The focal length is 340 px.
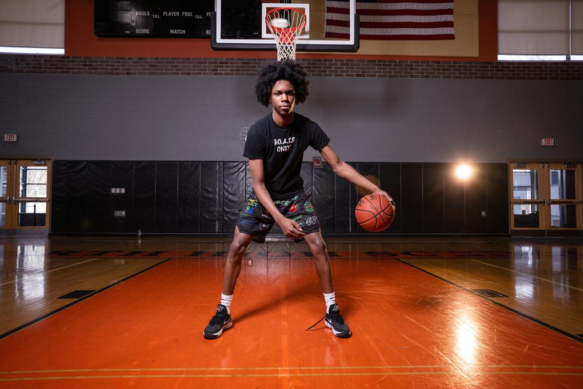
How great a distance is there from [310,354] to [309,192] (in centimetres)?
729

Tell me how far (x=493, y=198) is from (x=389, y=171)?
9.67 feet

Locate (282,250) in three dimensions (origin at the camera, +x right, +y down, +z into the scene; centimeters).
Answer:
(-16, 104, 639)

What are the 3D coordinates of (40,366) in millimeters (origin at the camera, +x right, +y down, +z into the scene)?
(-1262, 863, 1729)

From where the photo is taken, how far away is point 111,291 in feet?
10.7

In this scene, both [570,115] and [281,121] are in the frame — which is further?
[570,115]

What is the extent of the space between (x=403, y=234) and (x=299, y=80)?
7.63 metres

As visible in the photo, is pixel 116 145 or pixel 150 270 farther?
pixel 116 145

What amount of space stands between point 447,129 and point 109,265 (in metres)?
8.65

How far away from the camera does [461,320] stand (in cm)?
245

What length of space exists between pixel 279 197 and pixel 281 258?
10.0 ft

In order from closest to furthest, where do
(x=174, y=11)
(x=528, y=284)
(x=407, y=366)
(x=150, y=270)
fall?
1. (x=407, y=366)
2. (x=528, y=284)
3. (x=150, y=270)
4. (x=174, y=11)

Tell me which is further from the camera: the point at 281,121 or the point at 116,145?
the point at 116,145

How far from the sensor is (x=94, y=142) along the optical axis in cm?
916

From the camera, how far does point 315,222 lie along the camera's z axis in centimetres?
235

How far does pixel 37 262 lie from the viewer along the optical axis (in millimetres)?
4938

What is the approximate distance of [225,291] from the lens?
2.38 m

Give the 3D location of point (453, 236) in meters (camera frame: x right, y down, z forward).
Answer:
(4.36, 1.12, 9.23)

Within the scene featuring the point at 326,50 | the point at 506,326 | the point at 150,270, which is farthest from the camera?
the point at 326,50

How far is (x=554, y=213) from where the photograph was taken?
9.52m

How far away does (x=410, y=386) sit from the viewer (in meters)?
1.55

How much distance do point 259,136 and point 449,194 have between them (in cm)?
828

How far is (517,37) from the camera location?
9.44m
